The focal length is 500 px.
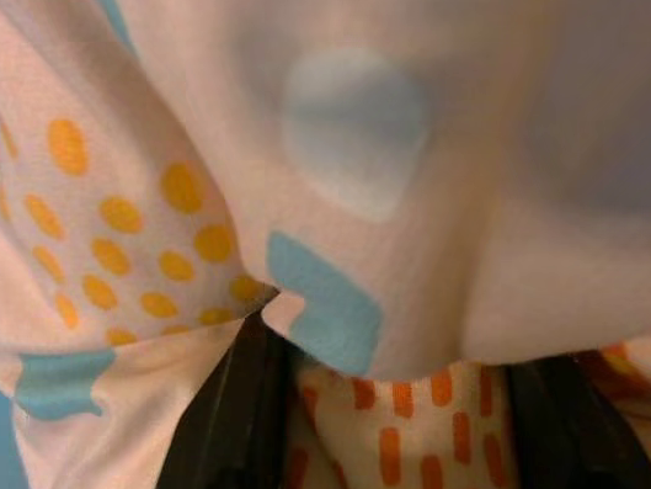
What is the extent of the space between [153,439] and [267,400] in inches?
1.39

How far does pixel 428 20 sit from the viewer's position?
0.075 meters

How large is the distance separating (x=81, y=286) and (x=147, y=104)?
3.9 centimetres

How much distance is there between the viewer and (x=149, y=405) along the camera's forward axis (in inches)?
3.84

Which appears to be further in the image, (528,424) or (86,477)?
(86,477)

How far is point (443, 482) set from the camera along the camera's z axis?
0.077m

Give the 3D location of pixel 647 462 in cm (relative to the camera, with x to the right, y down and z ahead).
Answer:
(4.5, 3.1, 6.8)

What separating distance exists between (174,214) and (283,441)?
0.040m

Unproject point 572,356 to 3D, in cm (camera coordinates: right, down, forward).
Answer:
(3.9, 1.8, 7.7)

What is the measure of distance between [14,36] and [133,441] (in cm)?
7.4

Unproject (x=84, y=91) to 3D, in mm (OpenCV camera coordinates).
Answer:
(-32, -20, 68)

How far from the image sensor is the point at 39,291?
0.337ft

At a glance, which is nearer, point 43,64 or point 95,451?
point 43,64

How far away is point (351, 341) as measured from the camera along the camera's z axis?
0.073 m

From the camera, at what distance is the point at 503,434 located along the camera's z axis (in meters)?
0.080

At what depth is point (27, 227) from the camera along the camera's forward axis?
9.1 centimetres

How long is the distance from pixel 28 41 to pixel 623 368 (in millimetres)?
99

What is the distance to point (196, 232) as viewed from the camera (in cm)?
7.9

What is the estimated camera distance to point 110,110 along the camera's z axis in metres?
0.070
